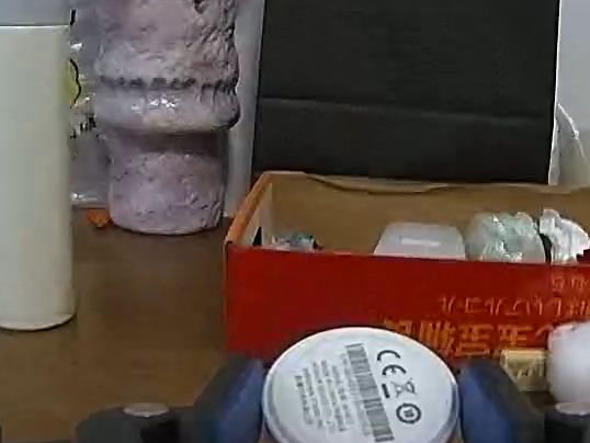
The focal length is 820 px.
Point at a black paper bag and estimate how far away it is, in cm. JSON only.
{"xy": [410, 31], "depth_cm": 68.2}
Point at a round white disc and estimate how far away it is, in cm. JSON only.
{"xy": [361, 404], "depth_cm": 13.6}
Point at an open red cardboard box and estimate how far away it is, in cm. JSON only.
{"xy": [479, 305], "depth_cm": 44.6}
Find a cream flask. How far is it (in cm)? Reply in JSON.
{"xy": [24, 151], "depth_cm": 45.9}
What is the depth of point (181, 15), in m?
0.674
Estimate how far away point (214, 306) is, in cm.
55.4
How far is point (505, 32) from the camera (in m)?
0.673
